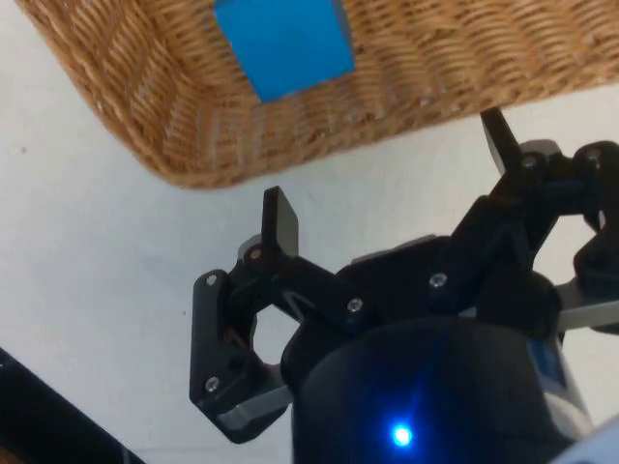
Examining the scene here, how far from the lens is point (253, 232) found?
433 mm

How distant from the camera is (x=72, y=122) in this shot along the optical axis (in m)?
0.370

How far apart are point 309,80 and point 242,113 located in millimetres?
71

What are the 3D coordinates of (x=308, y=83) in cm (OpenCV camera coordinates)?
(-0.2, -7.5, 27.9)

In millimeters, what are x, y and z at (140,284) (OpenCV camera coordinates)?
(-137, 34, 473)

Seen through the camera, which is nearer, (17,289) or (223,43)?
(223,43)

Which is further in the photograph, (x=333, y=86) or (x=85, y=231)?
(x=85, y=231)

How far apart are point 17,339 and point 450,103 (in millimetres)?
427

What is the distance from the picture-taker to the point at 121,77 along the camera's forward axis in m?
0.297

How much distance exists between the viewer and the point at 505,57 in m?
0.297

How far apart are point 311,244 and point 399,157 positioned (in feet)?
0.322

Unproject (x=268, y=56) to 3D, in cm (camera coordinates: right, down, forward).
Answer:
(-2.0, -8.5, 27.0)

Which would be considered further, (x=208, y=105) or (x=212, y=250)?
(x=212, y=250)

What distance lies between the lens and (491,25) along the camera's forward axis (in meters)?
0.305

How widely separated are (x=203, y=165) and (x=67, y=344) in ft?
0.938

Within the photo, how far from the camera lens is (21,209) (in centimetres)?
41.9

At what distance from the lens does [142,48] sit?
310 millimetres

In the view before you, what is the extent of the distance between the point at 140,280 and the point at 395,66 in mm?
269

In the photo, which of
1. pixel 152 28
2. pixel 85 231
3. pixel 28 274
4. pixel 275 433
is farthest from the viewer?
pixel 275 433

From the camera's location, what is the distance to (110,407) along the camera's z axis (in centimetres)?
59.8

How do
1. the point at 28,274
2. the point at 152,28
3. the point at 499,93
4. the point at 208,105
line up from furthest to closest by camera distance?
the point at 28,274, the point at 208,105, the point at 152,28, the point at 499,93

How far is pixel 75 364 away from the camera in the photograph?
0.548m
